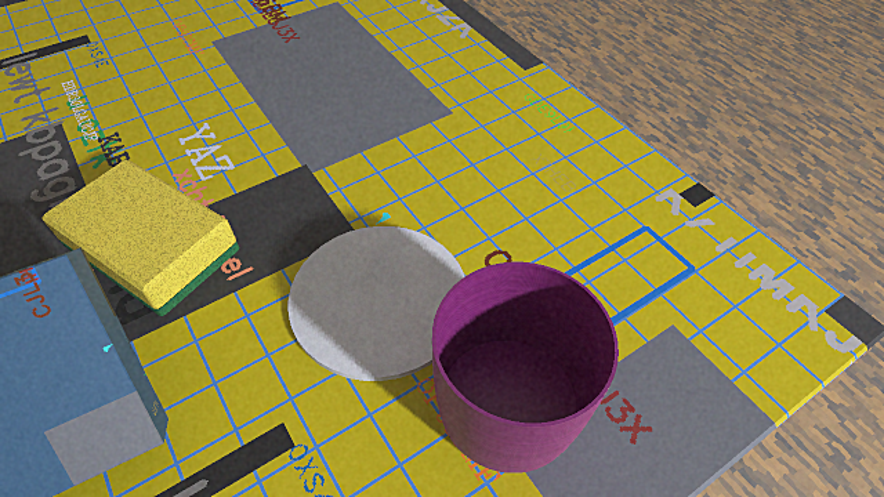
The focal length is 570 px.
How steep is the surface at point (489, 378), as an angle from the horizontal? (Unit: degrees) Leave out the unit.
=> 0
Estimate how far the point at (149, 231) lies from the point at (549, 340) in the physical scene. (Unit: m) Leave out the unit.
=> 0.21
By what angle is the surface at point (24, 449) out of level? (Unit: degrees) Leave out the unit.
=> 48
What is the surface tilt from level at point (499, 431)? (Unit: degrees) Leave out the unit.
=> 90
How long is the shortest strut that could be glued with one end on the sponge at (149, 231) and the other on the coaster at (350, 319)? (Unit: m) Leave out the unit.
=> 0.04
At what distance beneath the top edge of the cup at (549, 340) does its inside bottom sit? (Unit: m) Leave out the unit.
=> 0.06
